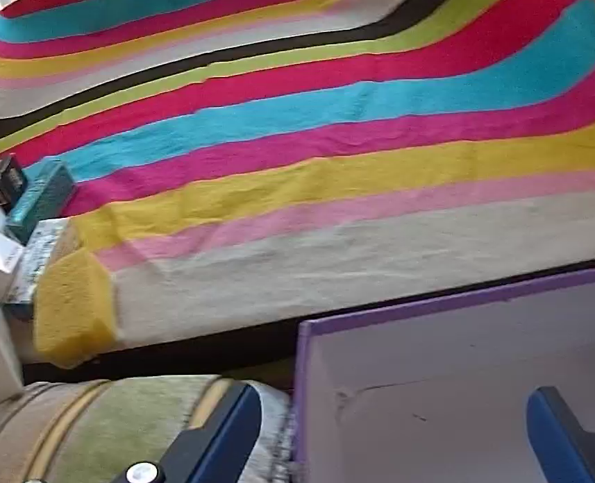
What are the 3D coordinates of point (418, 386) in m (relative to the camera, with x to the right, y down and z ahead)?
(0.086, 0.106, 0.291)

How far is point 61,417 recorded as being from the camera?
0.548 feet

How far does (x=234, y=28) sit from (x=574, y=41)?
42.5 centimetres

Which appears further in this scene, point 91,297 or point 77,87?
point 77,87

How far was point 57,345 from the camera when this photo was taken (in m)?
0.207

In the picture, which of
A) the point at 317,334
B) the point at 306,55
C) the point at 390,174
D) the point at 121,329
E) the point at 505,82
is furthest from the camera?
the point at 306,55

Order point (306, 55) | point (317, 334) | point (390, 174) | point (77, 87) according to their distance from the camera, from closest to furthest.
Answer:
point (317, 334) < point (390, 174) < point (306, 55) < point (77, 87)

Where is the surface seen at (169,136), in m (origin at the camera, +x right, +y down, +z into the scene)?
(-0.117, -0.093, 0.365)

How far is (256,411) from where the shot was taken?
11.3cm

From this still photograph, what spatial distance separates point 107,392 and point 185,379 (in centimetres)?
4.3

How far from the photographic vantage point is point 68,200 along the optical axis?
1.097 ft

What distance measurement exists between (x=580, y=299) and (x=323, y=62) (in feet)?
1.086

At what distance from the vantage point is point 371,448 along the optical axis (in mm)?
269

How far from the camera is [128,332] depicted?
0.239m

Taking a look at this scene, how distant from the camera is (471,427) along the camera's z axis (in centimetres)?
26.3

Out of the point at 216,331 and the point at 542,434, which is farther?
the point at 216,331

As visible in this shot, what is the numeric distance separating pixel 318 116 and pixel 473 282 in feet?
0.646

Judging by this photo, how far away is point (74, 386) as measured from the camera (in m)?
0.200

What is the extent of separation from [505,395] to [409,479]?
0.096m

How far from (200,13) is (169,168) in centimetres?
37.9

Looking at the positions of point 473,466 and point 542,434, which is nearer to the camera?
point 542,434

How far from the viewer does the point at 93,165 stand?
1.185 feet

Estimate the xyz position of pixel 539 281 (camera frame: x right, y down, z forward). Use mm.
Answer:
(129, 20, 203)
